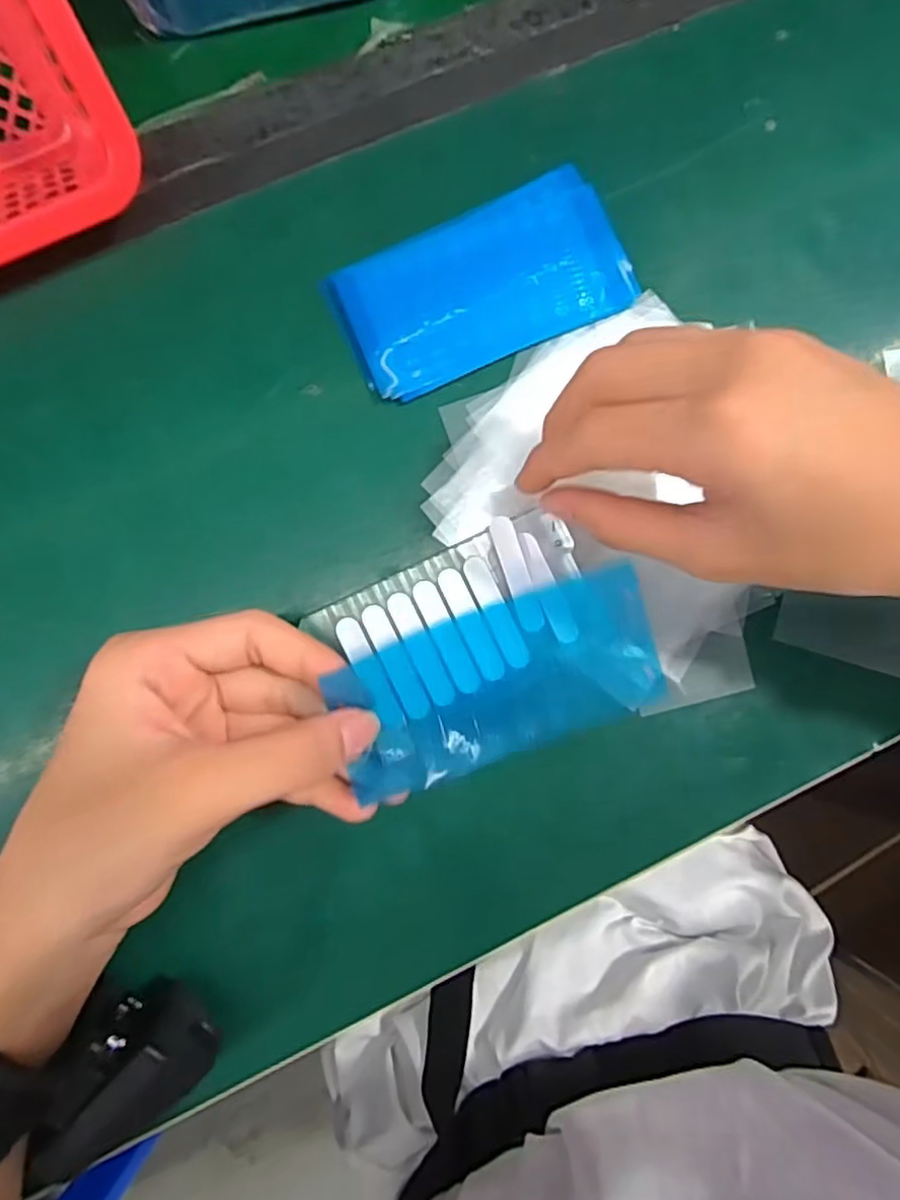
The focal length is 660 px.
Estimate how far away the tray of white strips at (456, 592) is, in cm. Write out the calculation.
Endpoints: (306, 632), (569, 530)
Physical size ≈ 12.0 cm
Size in pixels = √((569 − 306)² + (632 − 530)²) = 282 px
Depth = focal length × physical size / size in pixels = 660 × 12.0 / 282 = 28.1 cm
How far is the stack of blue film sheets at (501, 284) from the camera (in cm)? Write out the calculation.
Endpoints: (354, 350), (614, 229)
Physical size ≈ 12.7 cm
Size in pixels = √((614 − 354)² + (350 − 229)²) = 287 px
Depth = focal length × physical size / size in pixels = 660 × 12.7 / 287 = 29.2 cm
